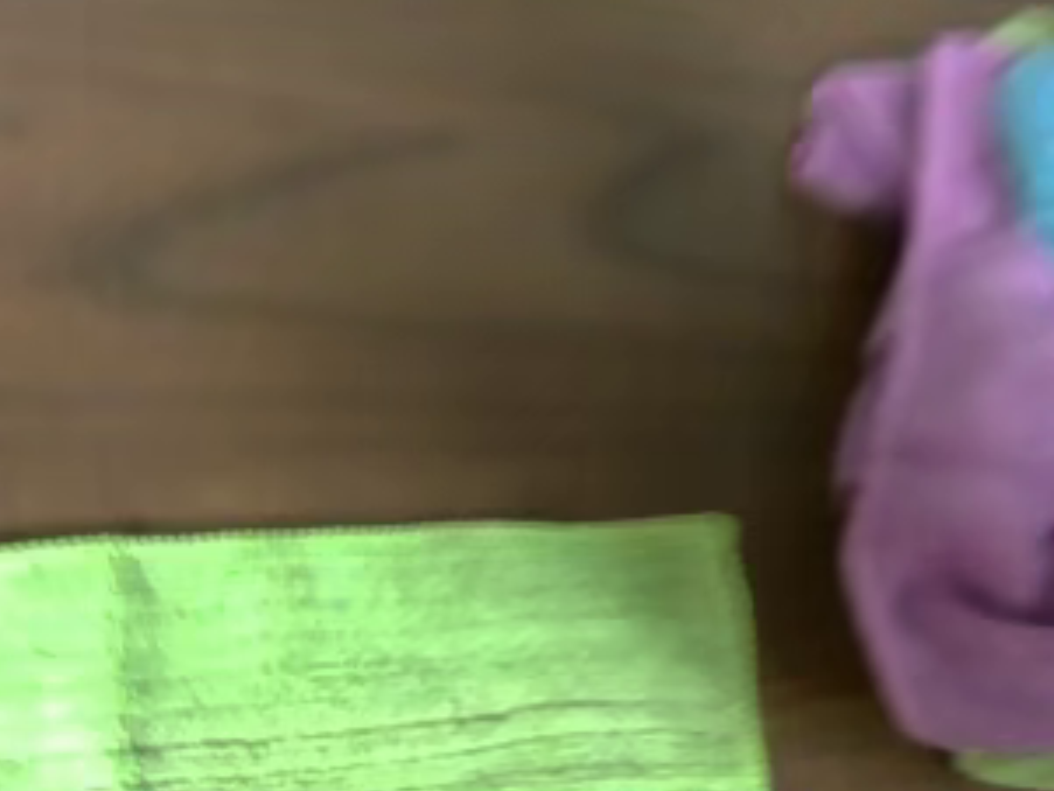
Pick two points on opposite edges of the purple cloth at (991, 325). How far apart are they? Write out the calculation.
Real size ~ 18.3 cm
Endpoints: (951, 39), (1050, 746)
Apparent size = sqrt((1050 - 951)**2 + (746 - 39)**2) = 714 px
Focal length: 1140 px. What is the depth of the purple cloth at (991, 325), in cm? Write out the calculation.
Depth = focal length * real size / apparent size = 1140 * 18.3 / 714 = 29.2 cm
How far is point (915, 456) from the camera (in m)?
0.273
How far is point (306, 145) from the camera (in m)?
0.307
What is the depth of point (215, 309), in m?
0.288
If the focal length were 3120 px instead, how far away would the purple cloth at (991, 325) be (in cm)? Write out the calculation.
Depth = focal length * real size / apparent size = 3120 * 18.3 / 714 = 80.0 cm
